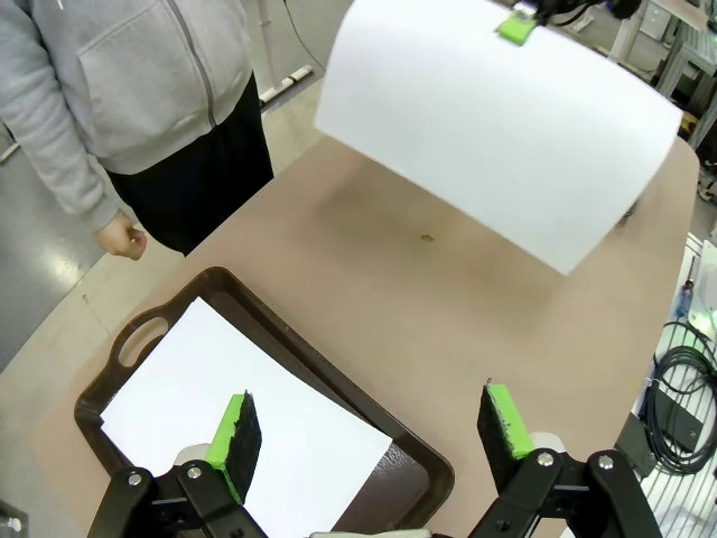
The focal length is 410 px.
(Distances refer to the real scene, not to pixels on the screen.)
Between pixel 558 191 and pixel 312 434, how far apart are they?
1.146 feet

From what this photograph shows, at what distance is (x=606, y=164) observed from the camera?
0.279 meters

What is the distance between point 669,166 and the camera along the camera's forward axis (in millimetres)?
599

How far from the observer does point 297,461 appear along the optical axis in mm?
406

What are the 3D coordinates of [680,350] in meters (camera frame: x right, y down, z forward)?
(0.598, 0.144, 0.568)

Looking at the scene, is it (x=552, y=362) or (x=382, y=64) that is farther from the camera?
(x=552, y=362)

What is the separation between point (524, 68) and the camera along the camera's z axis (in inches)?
10.94

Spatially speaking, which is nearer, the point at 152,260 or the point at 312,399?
the point at 312,399

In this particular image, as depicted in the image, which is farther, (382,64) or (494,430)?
(382,64)

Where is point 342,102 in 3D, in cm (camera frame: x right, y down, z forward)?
(-1.5, -16.9, 38.0)

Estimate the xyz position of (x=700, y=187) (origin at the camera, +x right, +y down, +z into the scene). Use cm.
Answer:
(194.5, -48.0, 165.8)

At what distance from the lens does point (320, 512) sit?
0.379 m

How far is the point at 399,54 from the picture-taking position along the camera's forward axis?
1.047 feet

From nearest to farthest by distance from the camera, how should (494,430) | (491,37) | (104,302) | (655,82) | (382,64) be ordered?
(494,430), (491,37), (382,64), (104,302), (655,82)

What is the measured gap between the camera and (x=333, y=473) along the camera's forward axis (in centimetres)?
39.9

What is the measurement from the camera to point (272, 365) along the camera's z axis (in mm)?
456

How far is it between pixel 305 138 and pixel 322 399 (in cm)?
163.5

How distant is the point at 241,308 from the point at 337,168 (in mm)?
255

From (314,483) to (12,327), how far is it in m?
1.909

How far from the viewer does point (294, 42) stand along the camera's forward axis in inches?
79.59

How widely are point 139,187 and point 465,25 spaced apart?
1.972ft

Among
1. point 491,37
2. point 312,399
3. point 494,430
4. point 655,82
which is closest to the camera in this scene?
point 494,430

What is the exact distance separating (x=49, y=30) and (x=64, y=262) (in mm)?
1602
